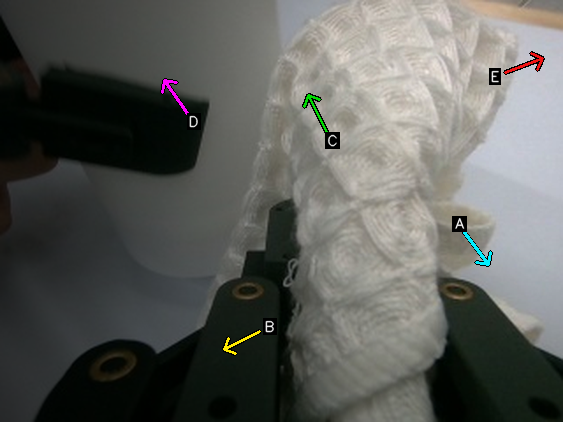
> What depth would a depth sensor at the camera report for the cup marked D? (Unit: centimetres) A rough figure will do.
11 centimetres
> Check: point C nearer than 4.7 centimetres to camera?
nope
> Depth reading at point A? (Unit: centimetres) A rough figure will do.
17 centimetres
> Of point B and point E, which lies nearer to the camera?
point B
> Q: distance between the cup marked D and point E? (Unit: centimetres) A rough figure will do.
30 centimetres
